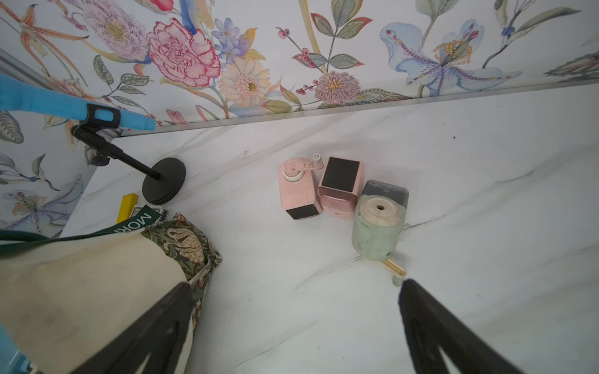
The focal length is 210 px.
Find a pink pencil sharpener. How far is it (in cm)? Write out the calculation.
Pixel: (342, 181)
Opposite edges: (320, 181), (359, 192)
Size in pixels = sqrt((359 - 320)^2 + (192 - 181)^2) = 41 px
Real size ≈ 5.2 cm
Depth = focal length * real size / size in pixels = 210 * 5.2 / 41 = 26.6 cm
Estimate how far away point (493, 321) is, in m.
0.240
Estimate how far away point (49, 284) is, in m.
0.205
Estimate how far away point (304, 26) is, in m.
0.322
